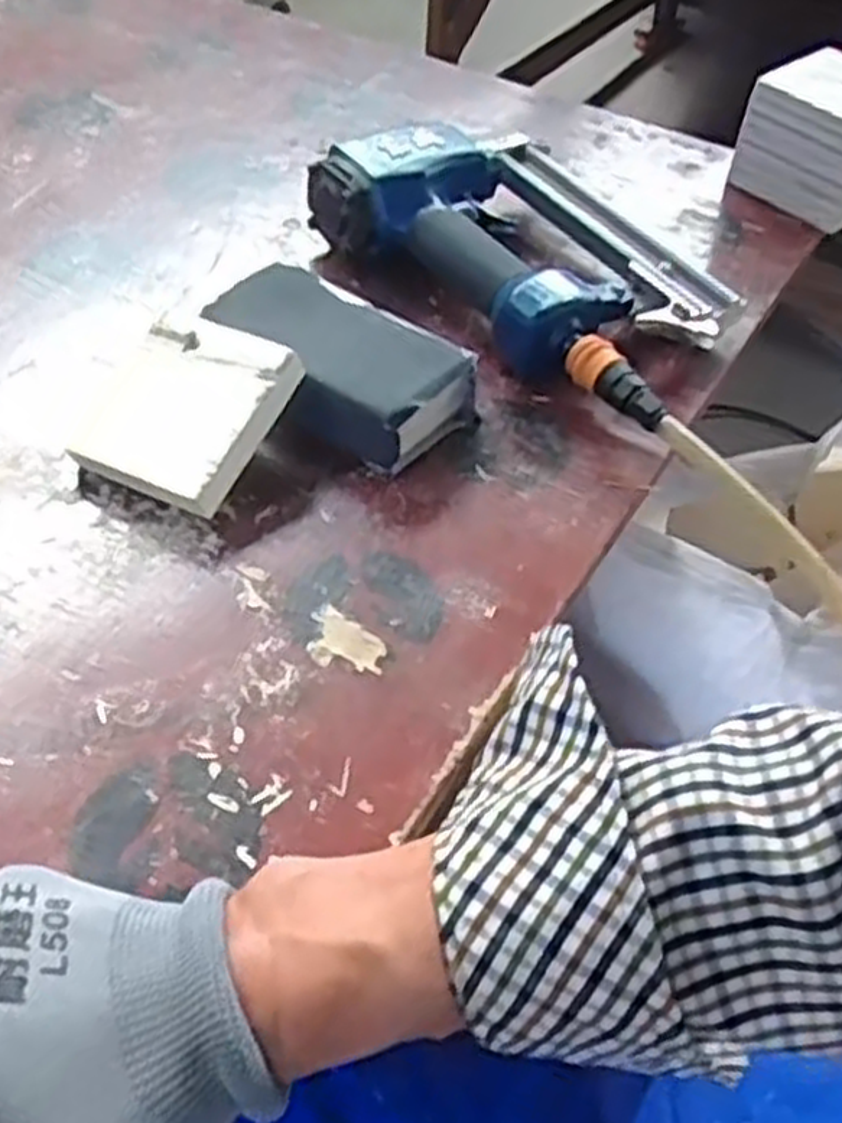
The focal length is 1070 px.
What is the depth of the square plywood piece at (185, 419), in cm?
52.4
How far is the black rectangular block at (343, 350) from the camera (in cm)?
56.8
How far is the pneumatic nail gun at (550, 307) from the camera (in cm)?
63.8
